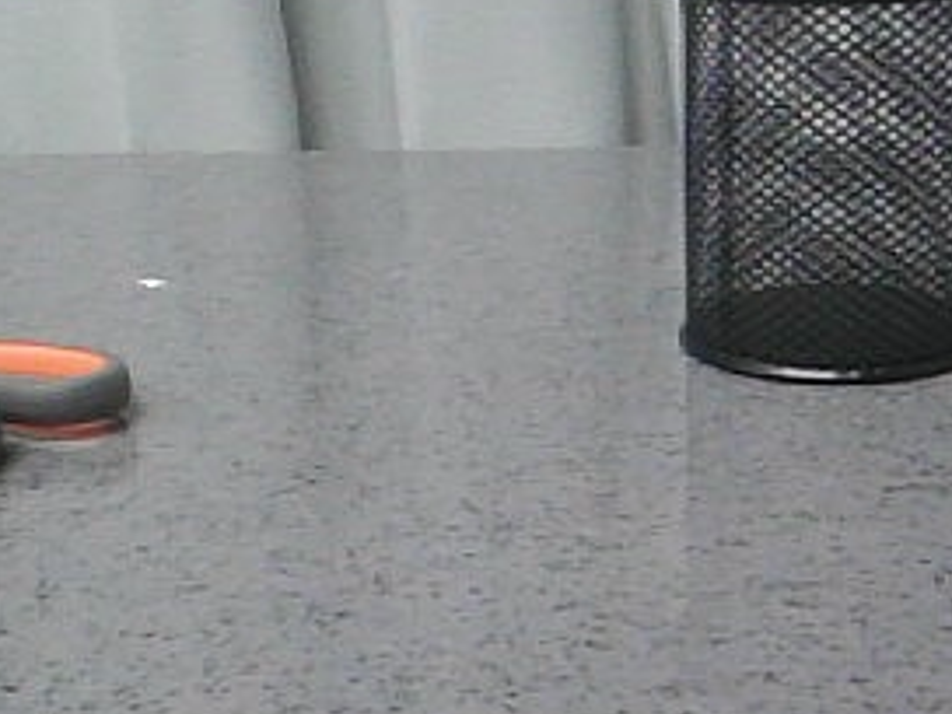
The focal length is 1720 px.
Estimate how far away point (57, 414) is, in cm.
38.9
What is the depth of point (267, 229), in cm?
71.4
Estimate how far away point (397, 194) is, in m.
0.747
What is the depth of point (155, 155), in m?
0.706
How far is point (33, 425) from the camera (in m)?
0.391
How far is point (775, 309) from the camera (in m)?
0.423
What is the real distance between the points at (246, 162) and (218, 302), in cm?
5.9
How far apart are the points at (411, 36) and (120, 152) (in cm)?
14.3
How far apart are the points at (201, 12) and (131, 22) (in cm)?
2.9
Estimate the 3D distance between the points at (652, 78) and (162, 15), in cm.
20.6
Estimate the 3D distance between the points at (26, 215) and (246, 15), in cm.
14.6
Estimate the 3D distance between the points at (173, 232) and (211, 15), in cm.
8.9
